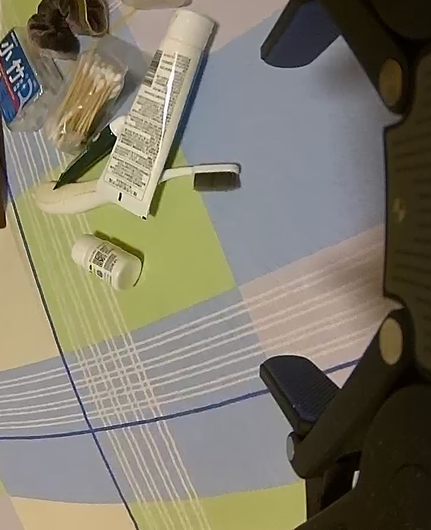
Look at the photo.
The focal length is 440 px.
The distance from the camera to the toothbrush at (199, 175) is 279 mm.
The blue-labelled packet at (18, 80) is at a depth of 298 mm.
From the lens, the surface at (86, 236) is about 316 mm away.
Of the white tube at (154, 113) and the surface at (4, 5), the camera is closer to the white tube at (154, 113).
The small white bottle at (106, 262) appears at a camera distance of 297 mm.
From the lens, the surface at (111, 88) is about 280 mm away.
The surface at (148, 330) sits 320 mm from the camera.
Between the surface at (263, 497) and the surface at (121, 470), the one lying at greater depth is the surface at (121, 470).
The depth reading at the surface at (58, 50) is 299 mm.
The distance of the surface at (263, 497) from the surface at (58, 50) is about 375 mm.
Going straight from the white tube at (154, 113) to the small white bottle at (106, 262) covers 106 mm.
